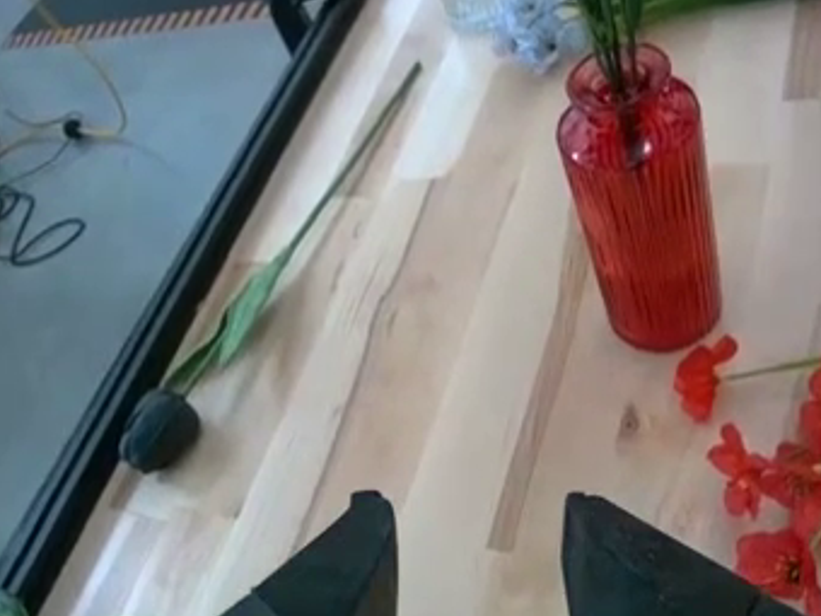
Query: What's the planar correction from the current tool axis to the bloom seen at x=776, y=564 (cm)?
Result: right by 10.6 cm; down by 8.2 cm
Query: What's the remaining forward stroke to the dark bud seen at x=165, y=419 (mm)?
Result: 283 mm
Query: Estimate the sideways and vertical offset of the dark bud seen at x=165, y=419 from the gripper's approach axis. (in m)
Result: left by 0.140 m; down by 0.100 m
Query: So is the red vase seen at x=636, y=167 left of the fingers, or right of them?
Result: right
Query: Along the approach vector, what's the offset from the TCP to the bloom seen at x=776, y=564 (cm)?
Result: 11.8 cm
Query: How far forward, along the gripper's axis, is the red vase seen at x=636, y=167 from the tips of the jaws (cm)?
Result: 18.3 cm
